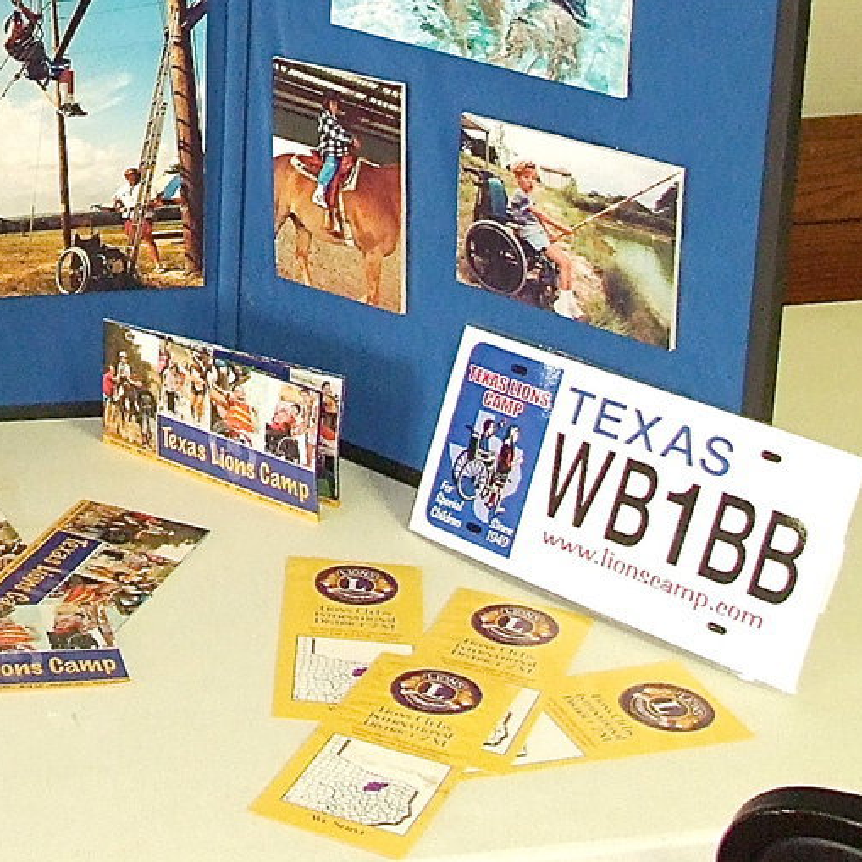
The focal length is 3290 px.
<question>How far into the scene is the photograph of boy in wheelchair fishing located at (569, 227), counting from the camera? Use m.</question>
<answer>2.38 meters.</answer>
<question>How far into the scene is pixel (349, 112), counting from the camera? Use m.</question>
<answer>2.50 meters.</answer>
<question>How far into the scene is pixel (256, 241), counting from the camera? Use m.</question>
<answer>2.58 meters.</answer>
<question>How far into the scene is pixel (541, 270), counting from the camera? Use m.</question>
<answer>2.40 meters.</answer>
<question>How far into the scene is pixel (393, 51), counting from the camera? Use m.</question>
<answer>2.46 meters.</answer>
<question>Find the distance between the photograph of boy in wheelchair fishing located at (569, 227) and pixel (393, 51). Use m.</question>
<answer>0.19 meters.</answer>
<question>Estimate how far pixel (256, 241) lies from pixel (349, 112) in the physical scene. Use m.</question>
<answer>0.15 meters.</answer>
